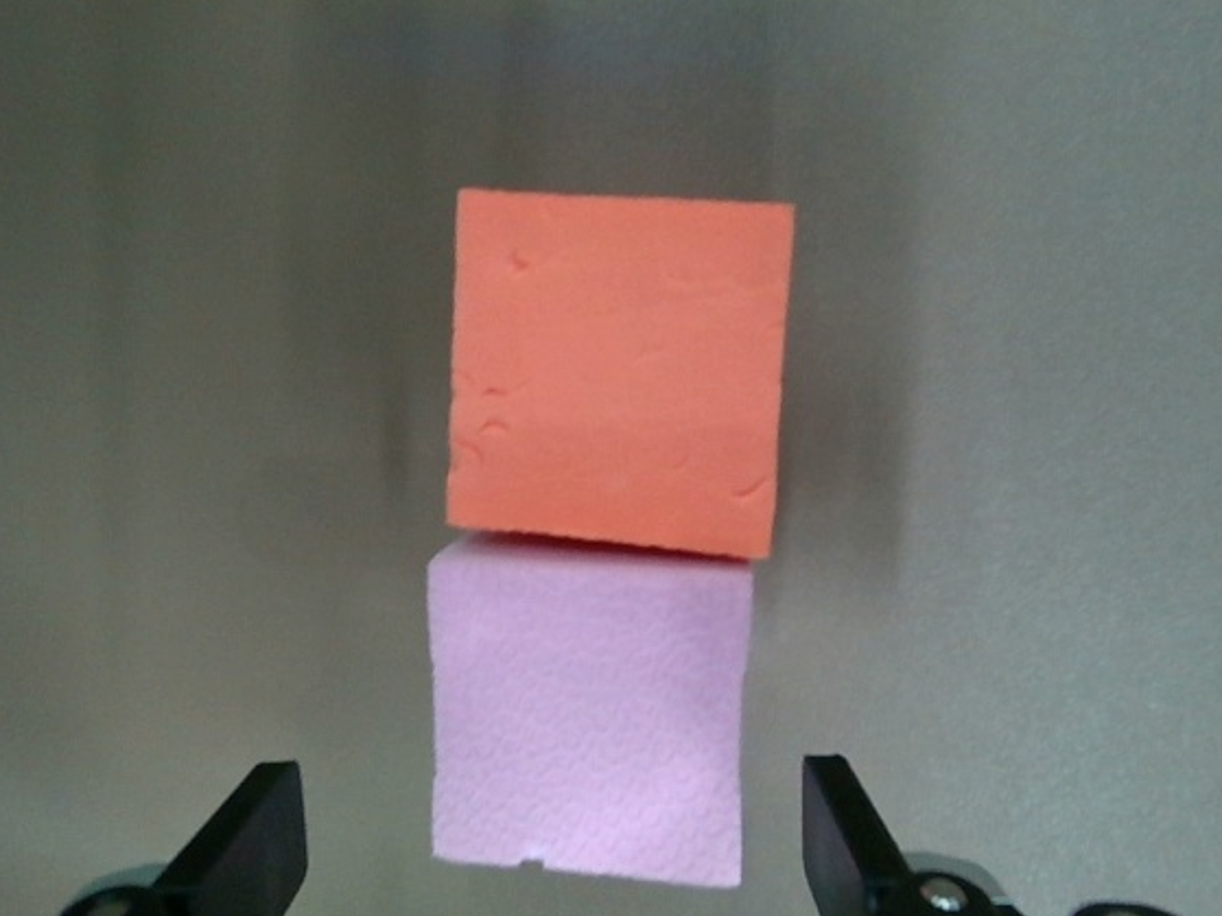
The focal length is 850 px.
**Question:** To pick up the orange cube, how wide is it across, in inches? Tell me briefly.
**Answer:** Approximately 2.4 in.

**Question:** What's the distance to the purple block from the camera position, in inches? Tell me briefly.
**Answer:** Approximately 6.1 in.

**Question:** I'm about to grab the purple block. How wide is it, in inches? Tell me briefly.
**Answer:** About 2.3 in.

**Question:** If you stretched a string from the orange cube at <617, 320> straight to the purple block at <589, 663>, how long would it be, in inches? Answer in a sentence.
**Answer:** The distance is about 2.5 in.

